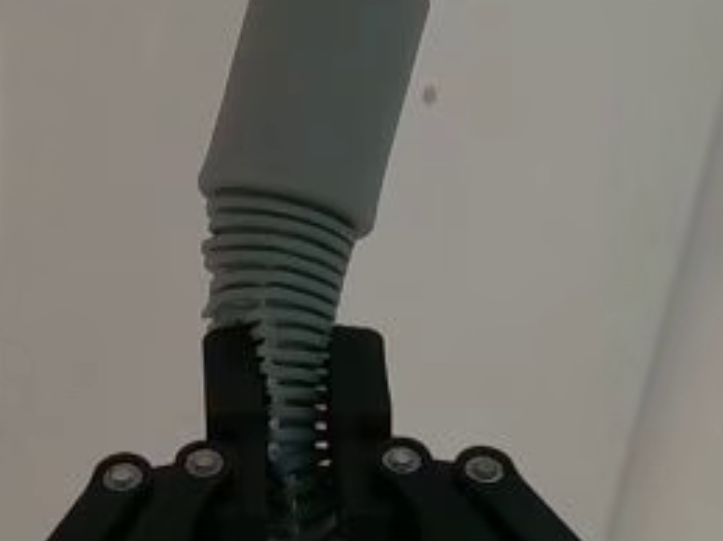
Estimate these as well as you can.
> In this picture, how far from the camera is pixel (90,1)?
0.263 metres from the camera.
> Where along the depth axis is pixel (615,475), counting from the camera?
Roughly 0.425 metres.
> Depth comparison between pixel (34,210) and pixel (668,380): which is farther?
Farther: pixel (668,380)
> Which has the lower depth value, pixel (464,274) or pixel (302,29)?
pixel (302,29)
